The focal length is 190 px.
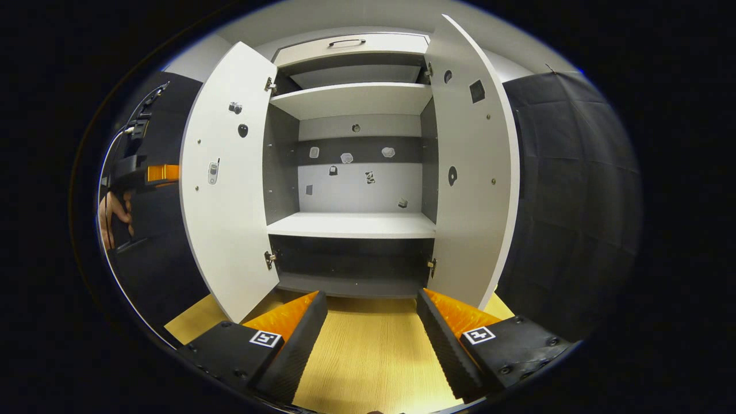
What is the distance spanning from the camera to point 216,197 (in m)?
0.300

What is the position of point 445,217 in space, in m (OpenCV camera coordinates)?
(0.170, 0.015, 0.388)

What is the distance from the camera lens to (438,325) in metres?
0.088

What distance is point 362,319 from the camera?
509mm

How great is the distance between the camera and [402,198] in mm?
734

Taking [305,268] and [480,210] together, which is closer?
[480,210]

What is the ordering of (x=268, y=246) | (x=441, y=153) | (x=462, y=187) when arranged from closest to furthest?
(x=462, y=187) < (x=441, y=153) < (x=268, y=246)

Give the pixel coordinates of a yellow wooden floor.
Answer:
(368,356)

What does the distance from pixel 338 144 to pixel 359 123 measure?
0.437ft

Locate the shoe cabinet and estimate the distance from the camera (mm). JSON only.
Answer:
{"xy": [353, 224], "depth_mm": 543}

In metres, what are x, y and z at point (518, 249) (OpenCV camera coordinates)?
(0.805, 0.230, 0.730)

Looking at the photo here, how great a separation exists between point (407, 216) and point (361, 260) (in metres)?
0.272

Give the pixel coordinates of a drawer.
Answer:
(351, 49)

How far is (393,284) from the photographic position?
543 millimetres

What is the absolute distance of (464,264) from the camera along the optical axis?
0.910ft

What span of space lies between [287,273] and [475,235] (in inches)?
23.81

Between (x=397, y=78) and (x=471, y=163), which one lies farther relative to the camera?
(x=397, y=78)

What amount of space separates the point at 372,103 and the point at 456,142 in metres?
0.389

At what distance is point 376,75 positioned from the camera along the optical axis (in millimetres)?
527

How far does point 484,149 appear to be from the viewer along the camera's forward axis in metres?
0.209
